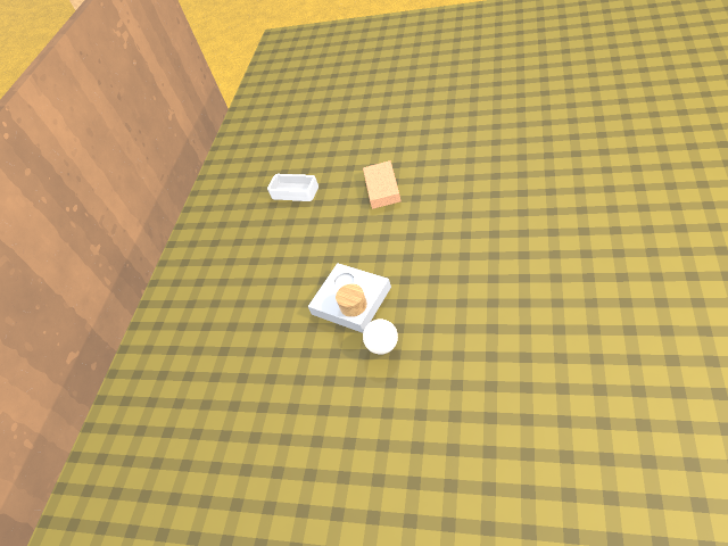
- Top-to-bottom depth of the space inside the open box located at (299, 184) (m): 0.016
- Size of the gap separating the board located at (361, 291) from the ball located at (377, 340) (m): 0.013
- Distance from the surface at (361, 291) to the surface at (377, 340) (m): 0.075
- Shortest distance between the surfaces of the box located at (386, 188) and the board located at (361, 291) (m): 0.123
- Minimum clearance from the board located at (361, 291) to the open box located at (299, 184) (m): 0.163
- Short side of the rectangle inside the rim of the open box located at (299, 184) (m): 0.031
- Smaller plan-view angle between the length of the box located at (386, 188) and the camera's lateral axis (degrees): 82
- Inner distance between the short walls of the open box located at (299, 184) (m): 0.067
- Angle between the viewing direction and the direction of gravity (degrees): 41
